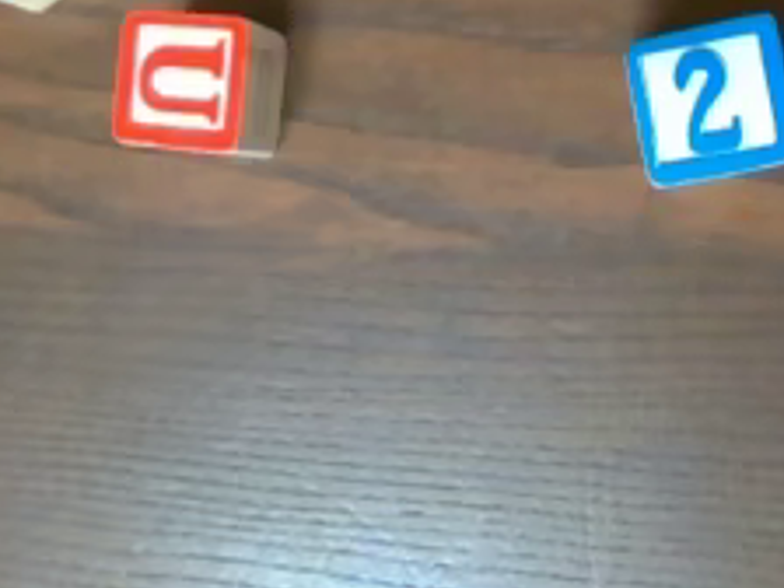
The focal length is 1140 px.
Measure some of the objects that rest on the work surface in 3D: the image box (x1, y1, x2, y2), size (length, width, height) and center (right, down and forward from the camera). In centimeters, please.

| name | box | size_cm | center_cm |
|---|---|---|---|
| red letter block | [112, 10, 287, 158] | [3.2, 3.0, 3.1] | [-4.2, -4.8, 26.3] |

